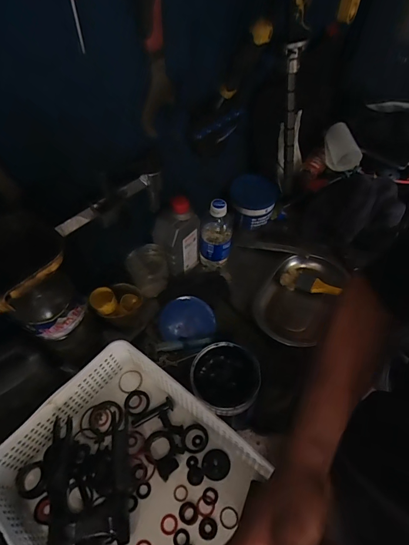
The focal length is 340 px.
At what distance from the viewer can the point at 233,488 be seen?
465 mm

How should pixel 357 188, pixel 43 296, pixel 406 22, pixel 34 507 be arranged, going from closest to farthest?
1. pixel 43 296
2. pixel 34 507
3. pixel 406 22
4. pixel 357 188

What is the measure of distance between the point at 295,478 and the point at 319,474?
27mm

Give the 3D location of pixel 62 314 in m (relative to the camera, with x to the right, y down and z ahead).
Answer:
(-0.174, 0.051, 0.426)

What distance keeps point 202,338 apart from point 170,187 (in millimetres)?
268

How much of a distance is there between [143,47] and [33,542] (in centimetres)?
61.3

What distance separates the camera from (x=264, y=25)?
1.347 ft

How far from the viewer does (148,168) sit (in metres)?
0.513

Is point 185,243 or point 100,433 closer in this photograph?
point 100,433

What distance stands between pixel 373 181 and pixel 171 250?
518 mm

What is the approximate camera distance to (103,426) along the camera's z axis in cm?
52.8

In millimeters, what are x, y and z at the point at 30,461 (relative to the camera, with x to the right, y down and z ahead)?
(-246, 267, 491)

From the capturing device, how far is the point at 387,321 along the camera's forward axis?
0.348 m

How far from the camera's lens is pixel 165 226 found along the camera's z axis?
59.7cm

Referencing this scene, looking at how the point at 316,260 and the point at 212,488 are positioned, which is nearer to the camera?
the point at 212,488

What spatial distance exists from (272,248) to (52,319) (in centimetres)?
48.2

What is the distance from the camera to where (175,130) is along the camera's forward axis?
52.1 centimetres

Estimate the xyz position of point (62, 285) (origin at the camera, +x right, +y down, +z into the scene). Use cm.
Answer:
(-17.7, 1.6, 43.3)

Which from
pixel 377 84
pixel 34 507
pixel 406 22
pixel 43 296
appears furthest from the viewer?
pixel 377 84

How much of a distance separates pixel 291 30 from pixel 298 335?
1.789ft

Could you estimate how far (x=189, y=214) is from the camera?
0.614 meters

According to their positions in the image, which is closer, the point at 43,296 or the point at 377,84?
the point at 43,296

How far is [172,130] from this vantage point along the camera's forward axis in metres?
0.519
